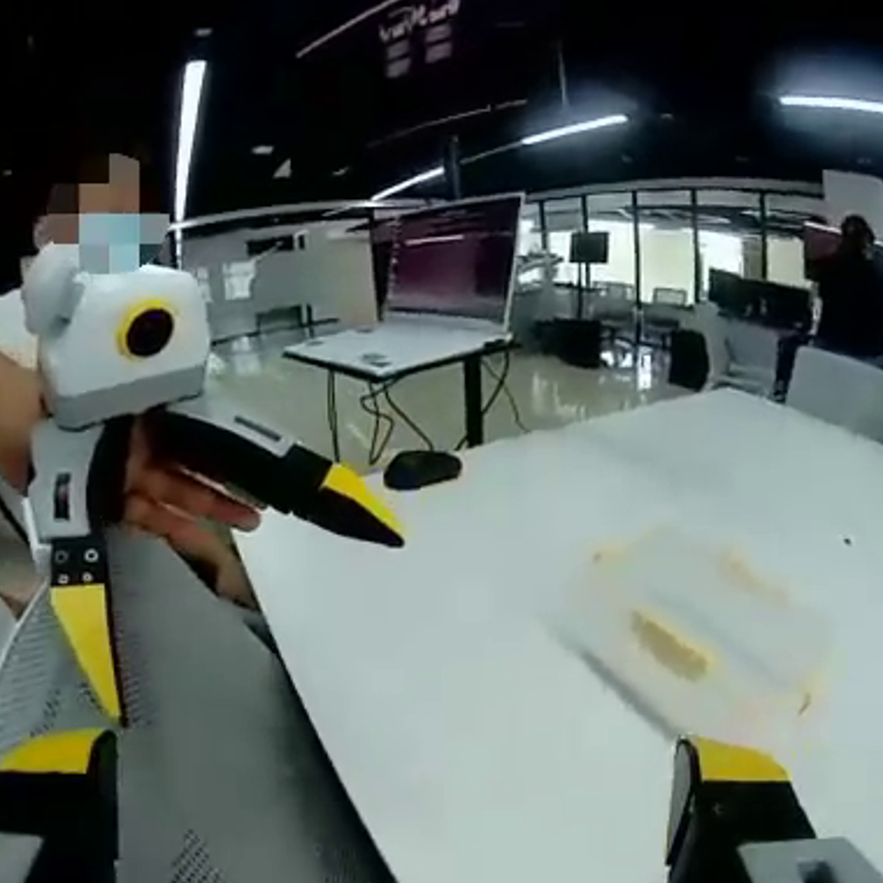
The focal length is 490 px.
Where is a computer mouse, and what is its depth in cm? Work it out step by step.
Location: (412, 468)
Edge pixels: (386, 470), (461, 470)
Size in the image = 461 - 386 = 75 px
Physical size ≈ 9.7 cm
Depth = focal length * physical size / size in the image = 490 * 9.7 / 75 = 63.4 cm
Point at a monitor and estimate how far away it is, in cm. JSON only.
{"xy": [454, 263], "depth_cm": 78.8}
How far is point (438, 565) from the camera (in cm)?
45.4
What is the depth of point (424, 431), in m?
3.05
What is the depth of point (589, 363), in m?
4.63
